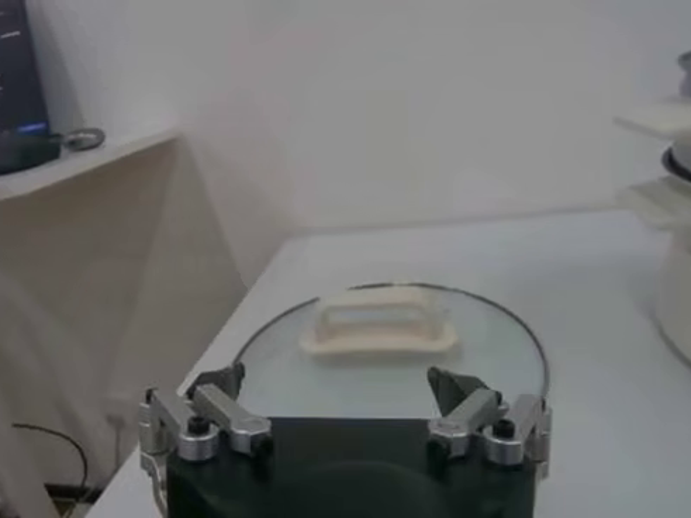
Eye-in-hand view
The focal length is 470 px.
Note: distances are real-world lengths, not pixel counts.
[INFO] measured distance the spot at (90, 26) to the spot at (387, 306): 25.5 inches
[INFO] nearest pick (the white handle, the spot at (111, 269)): The white handle
